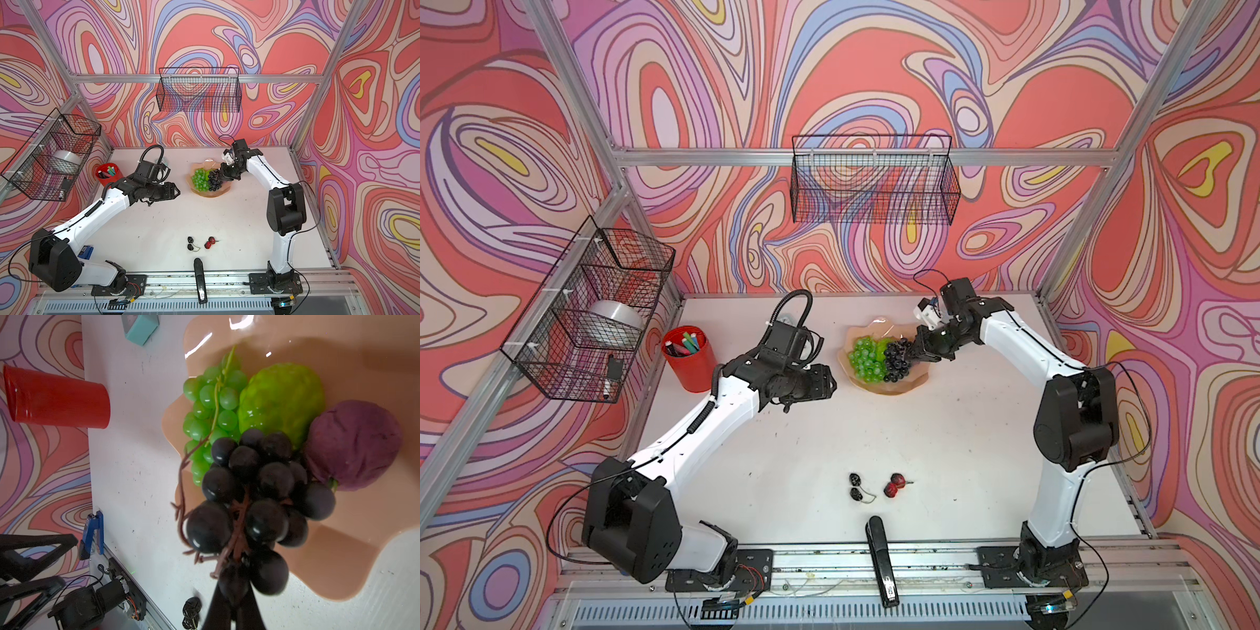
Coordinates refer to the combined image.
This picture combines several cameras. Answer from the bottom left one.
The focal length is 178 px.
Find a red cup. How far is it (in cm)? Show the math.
Location: (55, 400)
Edge pixels: (50, 425), (60, 376)
Apparent size = sqrt((60 - 50)^2 + (425 - 376)^2) = 50 px
True size ≈ 10.0 cm
Depth = focal length * true size / apparent size = 178 * 10.0 / 50 = 35.6 cm
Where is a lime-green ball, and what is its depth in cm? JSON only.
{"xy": [281, 397], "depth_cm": 13.1}
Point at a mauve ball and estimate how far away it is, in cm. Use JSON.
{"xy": [355, 443], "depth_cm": 10.3}
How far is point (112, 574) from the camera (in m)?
0.539
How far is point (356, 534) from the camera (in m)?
0.132
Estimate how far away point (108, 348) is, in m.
0.406
